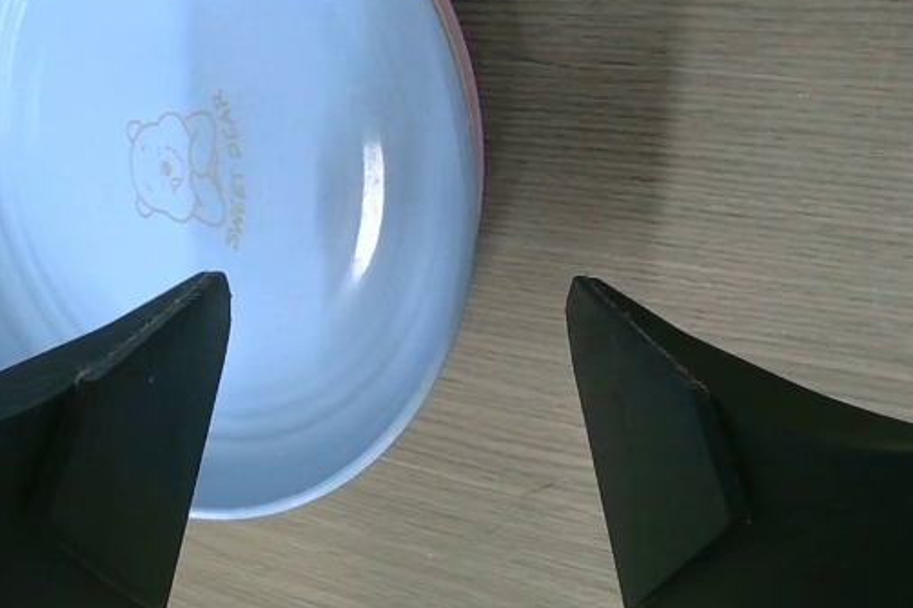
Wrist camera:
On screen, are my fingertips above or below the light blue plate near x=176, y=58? below
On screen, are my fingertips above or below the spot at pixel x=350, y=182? below
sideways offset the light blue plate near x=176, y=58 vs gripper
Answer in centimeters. left by 6.4 centimeters
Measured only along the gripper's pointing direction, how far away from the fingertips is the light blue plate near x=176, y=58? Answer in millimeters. approximately 80 millimeters
